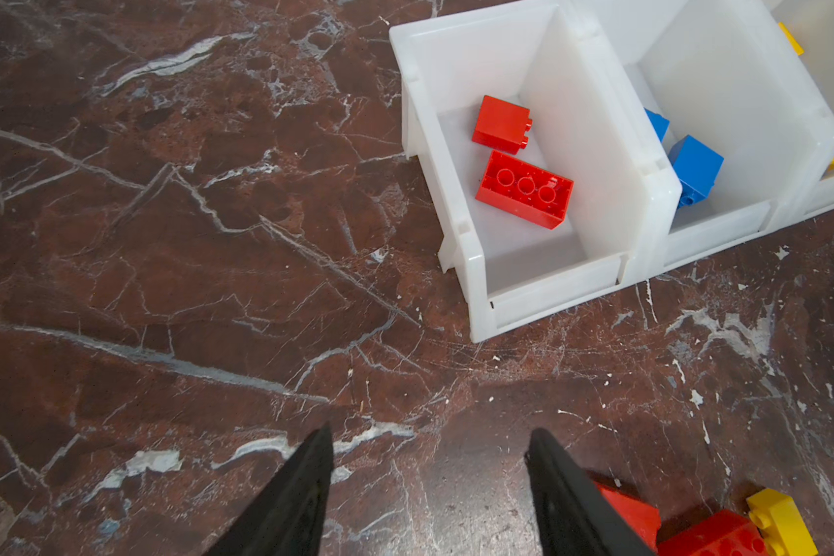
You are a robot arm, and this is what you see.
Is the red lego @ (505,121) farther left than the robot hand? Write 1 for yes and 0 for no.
0
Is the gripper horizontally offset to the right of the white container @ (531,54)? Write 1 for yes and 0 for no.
0
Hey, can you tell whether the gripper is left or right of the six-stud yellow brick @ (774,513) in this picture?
left
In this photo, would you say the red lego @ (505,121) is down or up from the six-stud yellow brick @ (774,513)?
up
